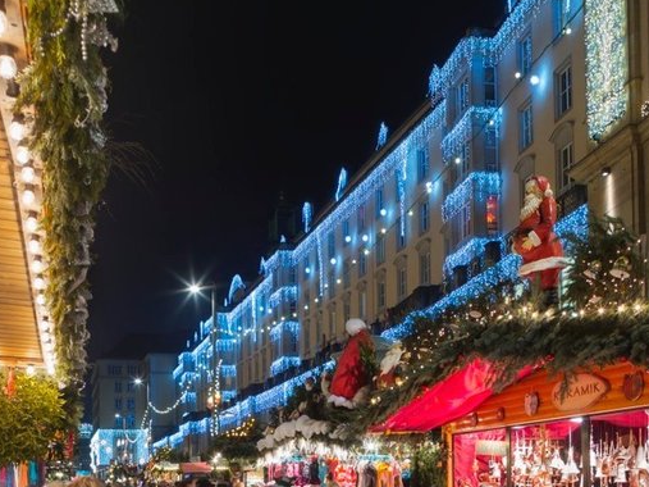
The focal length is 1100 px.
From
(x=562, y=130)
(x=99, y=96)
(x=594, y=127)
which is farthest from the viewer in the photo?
(x=562, y=130)

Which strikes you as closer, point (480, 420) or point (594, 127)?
point (480, 420)

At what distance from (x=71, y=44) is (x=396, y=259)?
42.6 m

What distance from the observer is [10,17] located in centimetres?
353

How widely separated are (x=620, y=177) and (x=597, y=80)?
2237 millimetres

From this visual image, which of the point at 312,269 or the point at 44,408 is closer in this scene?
the point at 44,408

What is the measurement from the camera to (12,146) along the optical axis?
484 centimetres

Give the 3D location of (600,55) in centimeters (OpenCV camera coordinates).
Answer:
(537, -364, 2161)

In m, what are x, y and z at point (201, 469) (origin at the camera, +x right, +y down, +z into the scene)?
(-1.88, 3.45, 16.62)

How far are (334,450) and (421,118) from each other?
24.8 meters

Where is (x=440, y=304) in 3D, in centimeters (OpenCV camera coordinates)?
(397, 208, 3744)

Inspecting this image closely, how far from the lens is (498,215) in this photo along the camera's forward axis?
34.4 m

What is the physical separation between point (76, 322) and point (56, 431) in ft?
4.34

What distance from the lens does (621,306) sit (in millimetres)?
8369

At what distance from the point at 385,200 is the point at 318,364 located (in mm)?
10706

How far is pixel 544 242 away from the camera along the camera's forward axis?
35.3ft

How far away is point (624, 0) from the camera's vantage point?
2054cm

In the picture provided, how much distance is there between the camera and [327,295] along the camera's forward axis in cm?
5894

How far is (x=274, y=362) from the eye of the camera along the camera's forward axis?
2852 inches

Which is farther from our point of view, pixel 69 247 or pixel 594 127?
pixel 594 127

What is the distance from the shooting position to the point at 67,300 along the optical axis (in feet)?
25.6

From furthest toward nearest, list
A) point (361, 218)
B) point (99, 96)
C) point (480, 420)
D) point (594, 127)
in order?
point (361, 218) → point (594, 127) → point (480, 420) → point (99, 96)

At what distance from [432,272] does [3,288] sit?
33.2 m
